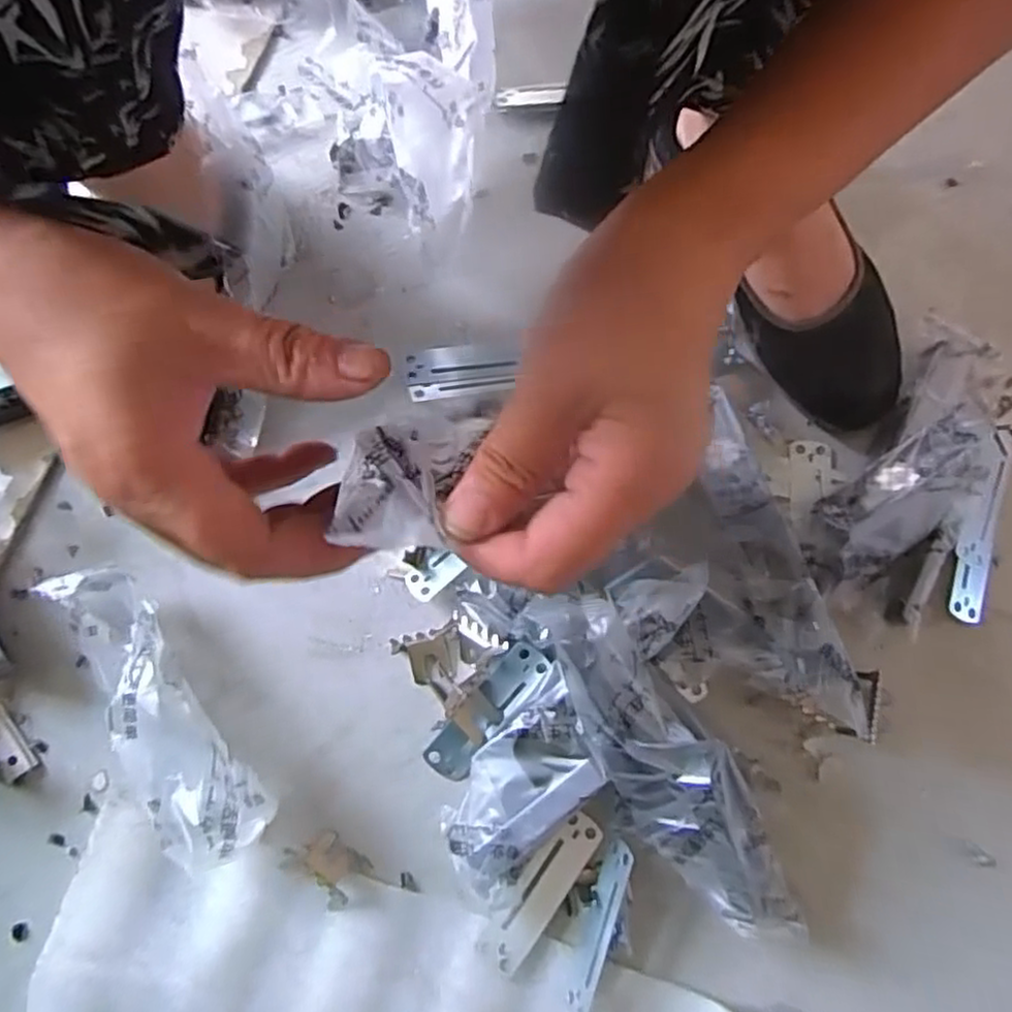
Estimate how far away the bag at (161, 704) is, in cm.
41.0
